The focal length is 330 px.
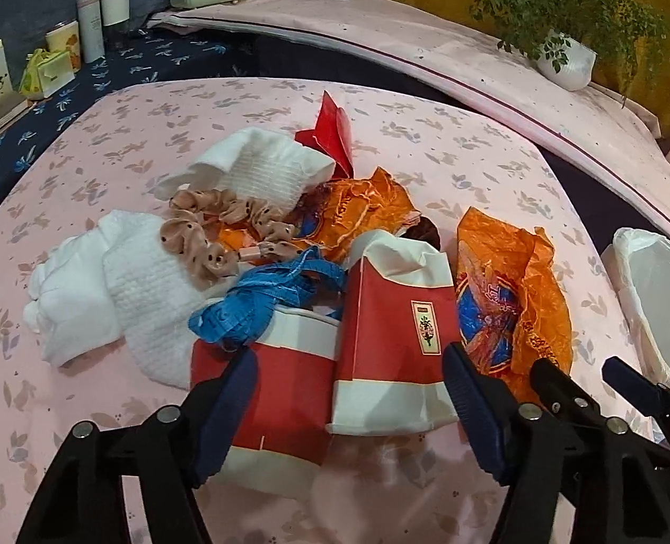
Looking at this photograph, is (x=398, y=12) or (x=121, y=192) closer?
(x=121, y=192)

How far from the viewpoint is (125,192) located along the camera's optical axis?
0.239 meters

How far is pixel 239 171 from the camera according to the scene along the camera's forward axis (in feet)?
0.621

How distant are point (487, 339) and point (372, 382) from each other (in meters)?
0.104

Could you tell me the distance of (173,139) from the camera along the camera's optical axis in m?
0.287

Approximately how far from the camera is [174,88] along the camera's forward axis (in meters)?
0.369

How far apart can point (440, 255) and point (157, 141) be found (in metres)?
0.301

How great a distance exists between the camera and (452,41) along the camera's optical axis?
0.559 meters

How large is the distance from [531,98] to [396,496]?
22.20 inches

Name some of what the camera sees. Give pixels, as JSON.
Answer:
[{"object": "pink tablecloth", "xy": [29, 438]}, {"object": "beige scrunchie", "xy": [220, 235]}]

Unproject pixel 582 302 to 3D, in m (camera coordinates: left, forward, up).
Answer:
(-0.212, 0.220, -0.029)

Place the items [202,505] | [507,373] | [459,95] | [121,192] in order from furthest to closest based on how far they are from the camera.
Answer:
[459,95], [121,192], [507,373], [202,505]

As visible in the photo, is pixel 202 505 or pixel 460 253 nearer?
pixel 202 505

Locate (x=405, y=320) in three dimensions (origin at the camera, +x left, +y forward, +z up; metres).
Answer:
(-0.031, 0.143, -0.022)

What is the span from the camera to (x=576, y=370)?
18.4cm

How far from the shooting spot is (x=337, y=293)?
18.0 cm

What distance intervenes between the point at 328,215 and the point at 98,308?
0.150 meters

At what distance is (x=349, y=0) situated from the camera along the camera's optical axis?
786mm
